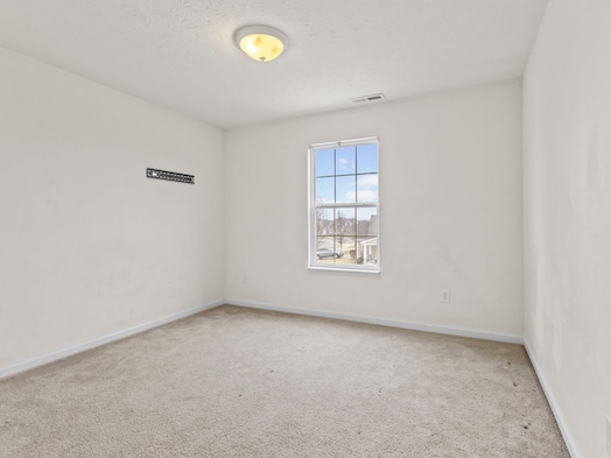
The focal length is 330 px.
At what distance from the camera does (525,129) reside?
2.94 m

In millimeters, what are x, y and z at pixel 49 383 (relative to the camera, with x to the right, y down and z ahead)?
(-1872, 1132, 2479)

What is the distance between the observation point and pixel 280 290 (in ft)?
14.6

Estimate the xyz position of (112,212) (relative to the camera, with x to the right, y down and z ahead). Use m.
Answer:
(-1.95, -0.17, 3.40)

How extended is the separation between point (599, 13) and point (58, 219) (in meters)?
3.77

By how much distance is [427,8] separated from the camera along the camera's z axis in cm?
211

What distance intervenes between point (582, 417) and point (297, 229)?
3.25 meters

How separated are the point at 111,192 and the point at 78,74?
3.63 feet

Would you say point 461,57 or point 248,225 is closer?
point 461,57

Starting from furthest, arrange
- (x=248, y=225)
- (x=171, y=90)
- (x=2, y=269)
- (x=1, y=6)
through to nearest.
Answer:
(x=248, y=225) > (x=171, y=90) > (x=2, y=269) > (x=1, y=6)

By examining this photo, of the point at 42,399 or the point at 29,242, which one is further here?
the point at 29,242

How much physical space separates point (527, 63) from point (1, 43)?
13.8 ft

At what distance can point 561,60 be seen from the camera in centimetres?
175

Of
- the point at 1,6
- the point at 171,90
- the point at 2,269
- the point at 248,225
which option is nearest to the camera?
the point at 1,6

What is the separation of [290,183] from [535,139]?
2.70 meters

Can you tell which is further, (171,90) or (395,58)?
(171,90)

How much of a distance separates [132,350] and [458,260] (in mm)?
3292

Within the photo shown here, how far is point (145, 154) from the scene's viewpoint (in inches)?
146

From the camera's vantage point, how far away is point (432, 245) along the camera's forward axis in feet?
11.6

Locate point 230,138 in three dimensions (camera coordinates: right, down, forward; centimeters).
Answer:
(-108, -131, 480)

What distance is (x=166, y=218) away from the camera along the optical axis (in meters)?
3.98

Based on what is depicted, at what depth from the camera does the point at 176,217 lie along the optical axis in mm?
4114

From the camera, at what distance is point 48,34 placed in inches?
94.2
